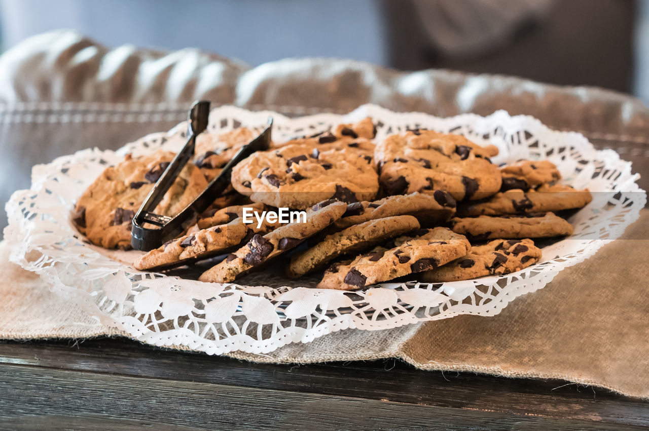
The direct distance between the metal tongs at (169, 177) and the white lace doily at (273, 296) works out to 113 mm.
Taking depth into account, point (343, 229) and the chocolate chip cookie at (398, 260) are 40 mm apart.
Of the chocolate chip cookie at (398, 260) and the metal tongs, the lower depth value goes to the chocolate chip cookie.
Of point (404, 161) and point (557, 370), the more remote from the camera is point (404, 161).
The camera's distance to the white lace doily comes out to 384 mm.
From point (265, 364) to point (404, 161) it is 143 mm.
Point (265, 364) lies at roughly 399 mm from the camera.
